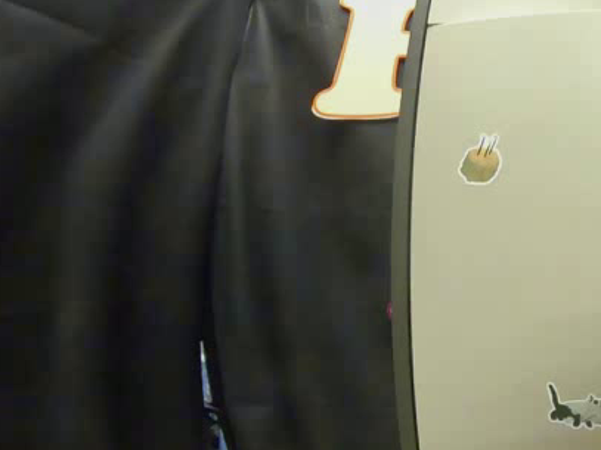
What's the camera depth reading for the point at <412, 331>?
38.9 cm
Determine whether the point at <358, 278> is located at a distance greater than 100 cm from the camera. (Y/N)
N
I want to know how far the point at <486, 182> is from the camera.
36.3 cm
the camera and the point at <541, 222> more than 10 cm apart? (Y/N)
Y
